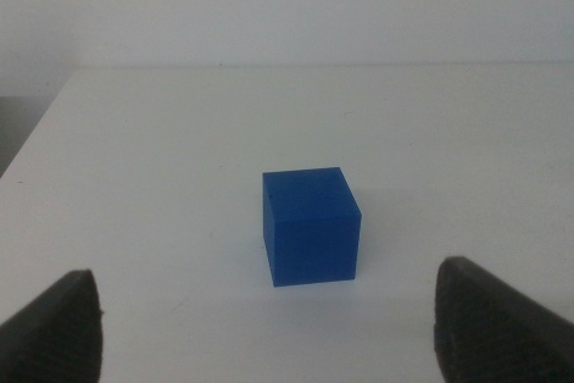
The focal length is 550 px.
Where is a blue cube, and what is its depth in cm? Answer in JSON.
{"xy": [310, 206], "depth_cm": 31.5}
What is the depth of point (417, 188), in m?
0.424
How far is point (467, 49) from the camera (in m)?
0.627
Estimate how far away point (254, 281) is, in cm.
34.2
